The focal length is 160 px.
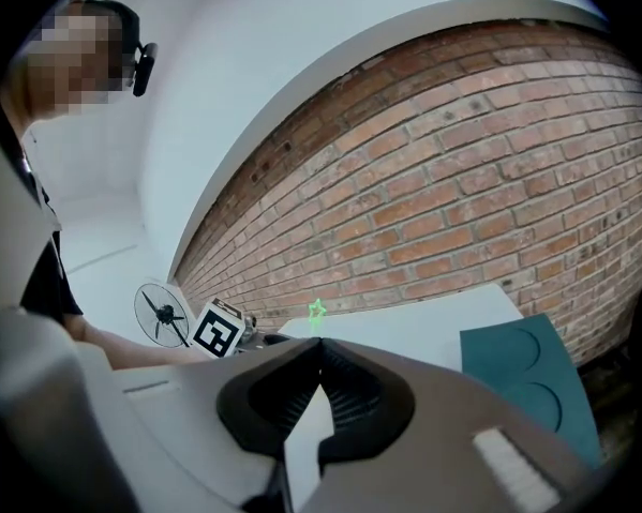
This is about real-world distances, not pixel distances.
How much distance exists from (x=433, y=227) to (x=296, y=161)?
0.46 meters

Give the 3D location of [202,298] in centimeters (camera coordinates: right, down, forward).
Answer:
(-123.9, 42.9, 143.4)

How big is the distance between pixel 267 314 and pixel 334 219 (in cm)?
67.4

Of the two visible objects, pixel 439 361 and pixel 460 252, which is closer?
pixel 439 361

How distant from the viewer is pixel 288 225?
0.59m

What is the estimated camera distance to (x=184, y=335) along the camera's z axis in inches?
58.09

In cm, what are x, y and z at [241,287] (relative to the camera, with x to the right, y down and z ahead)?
(-48.0, 18.6, 91.1)

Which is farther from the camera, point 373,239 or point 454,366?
point 373,239

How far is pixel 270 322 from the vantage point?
0.88m

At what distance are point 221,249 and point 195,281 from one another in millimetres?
852

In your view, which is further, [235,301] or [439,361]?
[235,301]

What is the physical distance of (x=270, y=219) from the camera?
2.050ft

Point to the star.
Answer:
(316, 311)

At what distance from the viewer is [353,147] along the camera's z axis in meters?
0.40

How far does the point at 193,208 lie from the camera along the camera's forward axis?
2.146 feet

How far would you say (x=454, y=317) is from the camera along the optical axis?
0.32 m

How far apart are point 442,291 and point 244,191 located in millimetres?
828

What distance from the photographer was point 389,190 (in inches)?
15.71
